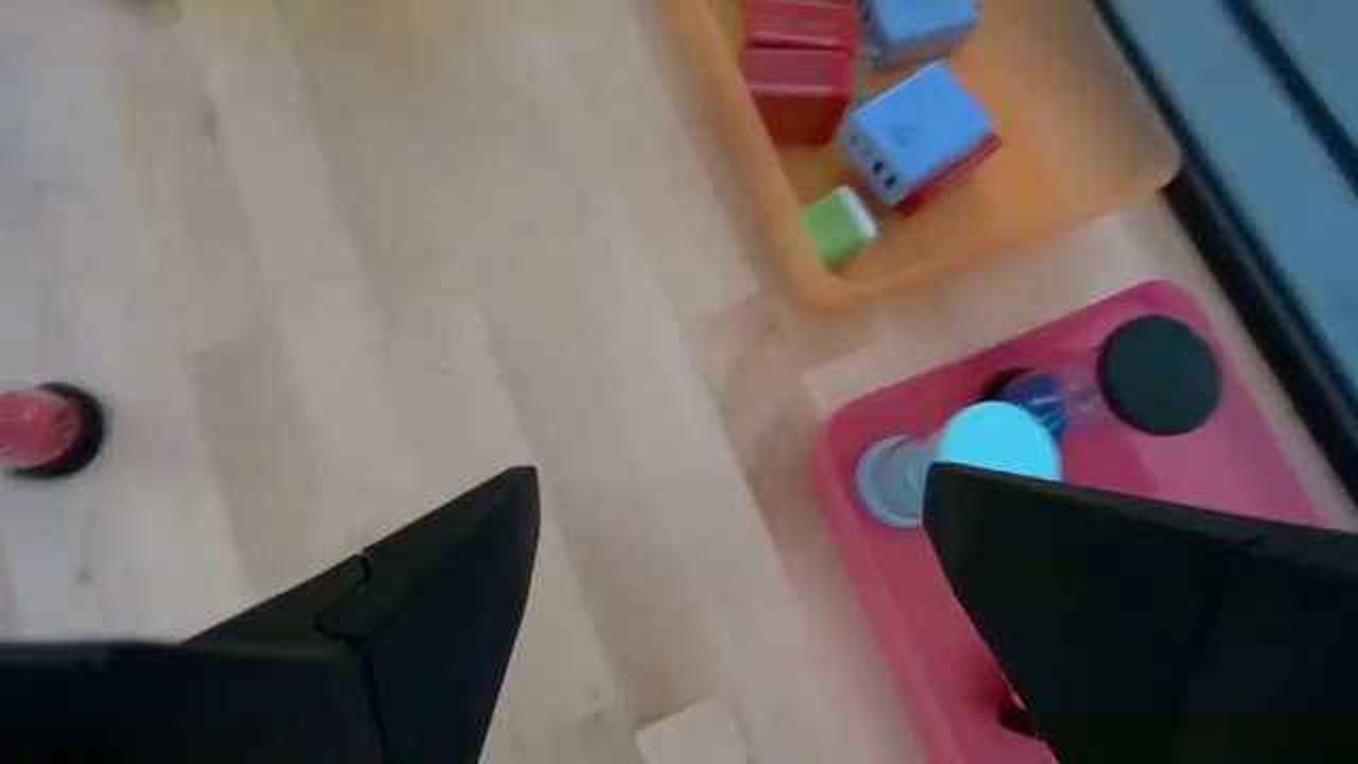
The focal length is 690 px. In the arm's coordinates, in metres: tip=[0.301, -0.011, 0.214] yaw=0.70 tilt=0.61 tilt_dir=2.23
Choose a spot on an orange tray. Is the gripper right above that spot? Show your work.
Orange tray: pixel (1087, 158)
Spot straight below the gripper: (685, 534)
Error right in the image: about 0.215 m
Error up in the image: about 0.197 m
Image right, in the arm's axes = (cos(yaw), sin(yaw)) = (cos(0.70), sin(0.70)) = (0.765, 0.644)
Image up, in the arm's axes = (-sin(yaw), cos(yaw)) = (-0.644, 0.765)
Move = error right * image right + error up * image up = 0.215 * (0.765, 0.644) + 0.197 * (-0.644, 0.765) = (0.038, 0.289) m
New position = tip + move = (0.301, -0.011) + (0.038, 0.289) = (0.339, 0.278) m
Length of the move = sqrt(0.038^2 + 0.289^2) = 0.291 m
Lined up (within 0.02 m)? 0.291 >= 0.02, so no
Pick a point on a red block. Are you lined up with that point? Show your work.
Red block: pixel (798, 81)
Spot straight below the gripper: (685, 534)
Error right in the image: about 0.055 m
Error up in the image: about 0.218 m
Image right, in the arm's axes = (cos(yaw), sin(yaw)) = (cos(0.70), sin(0.70)) = (0.765, 0.644)
Image up, in the arm's axes = (-sin(yaw), cos(yaw)) = (-0.644, 0.765)
Move = error right * image right + error up * image up = 0.055 * (0.765, 0.644) + 0.218 * (-0.644, 0.765) = (-0.098, 0.202) m
New position = tip + move = (0.301, -0.011) + (-0.098, 0.202) = (0.203, 0.191) m
Length of the move = sqrt((-0.098)^2 + 0.202^2) = 0.225 m
Lined up (within 0.02 m)? 0.225 >= 0.02, so no
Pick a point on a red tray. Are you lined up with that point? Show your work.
Red tray: pixel (1219, 467)
Spot straight below the gripper: (685, 534)
Error right in the image: about 0.247 m
Error up in the image: about 0.030 m
Image right, in the arm's axes = (cos(yaw), sin(yaw)) = (cos(0.70), sin(0.70)) = (0.765, 0.644)
Image up, in the arm's axes = (-sin(yaw), cos(yaw)) = (-0.644, 0.765)
Move = error right * image right + error up * image up = 0.247 * (0.765, 0.644) + 0.030 * (-0.644, 0.765) = (0.170, 0.182) m
New position = tip + move = (0.301, -0.011) + (0.170, 0.182) = (0.471, 0.171) m
Length of the move = sqrt(0.170^2 + 0.182^2) = 0.249 m
Lined up (within 0.02 m)? 0.249 >= 0.02, so no
